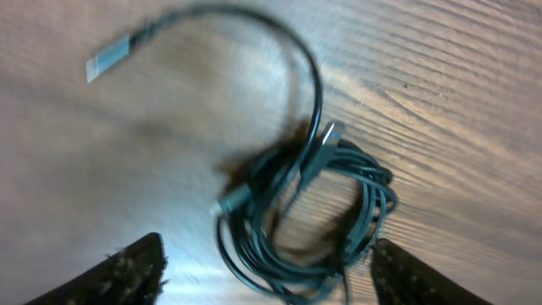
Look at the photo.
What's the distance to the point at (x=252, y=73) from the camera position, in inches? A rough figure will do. 7
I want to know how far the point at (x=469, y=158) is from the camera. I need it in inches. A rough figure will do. 9
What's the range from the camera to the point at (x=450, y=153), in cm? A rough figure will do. 22
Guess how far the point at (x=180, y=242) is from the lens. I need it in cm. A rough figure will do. 20
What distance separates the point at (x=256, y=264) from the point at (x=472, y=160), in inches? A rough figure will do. 8
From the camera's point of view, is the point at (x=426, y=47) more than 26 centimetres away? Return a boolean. False
